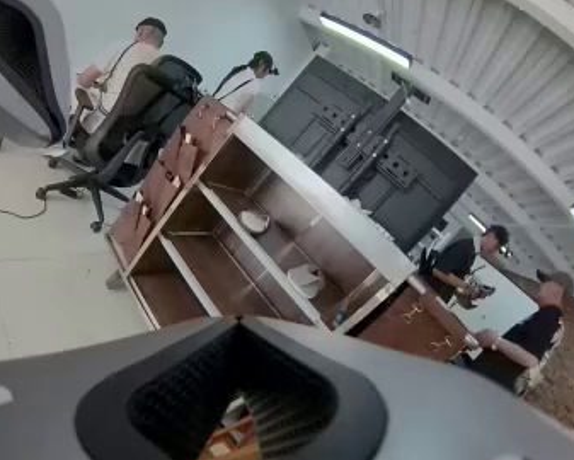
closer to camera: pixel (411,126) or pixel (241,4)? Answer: pixel (411,126)
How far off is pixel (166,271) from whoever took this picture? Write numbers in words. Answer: one hundred twenty-five centimetres
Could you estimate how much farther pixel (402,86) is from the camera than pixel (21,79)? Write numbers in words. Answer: one hundred fourteen centimetres
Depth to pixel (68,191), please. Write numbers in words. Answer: one hundred twenty-five centimetres
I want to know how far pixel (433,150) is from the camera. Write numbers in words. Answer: one hundred thirty centimetres
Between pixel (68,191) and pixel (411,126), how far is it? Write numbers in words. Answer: two hundred nine centimetres
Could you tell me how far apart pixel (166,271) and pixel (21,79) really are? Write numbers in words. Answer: one hundred thirty-one centimetres
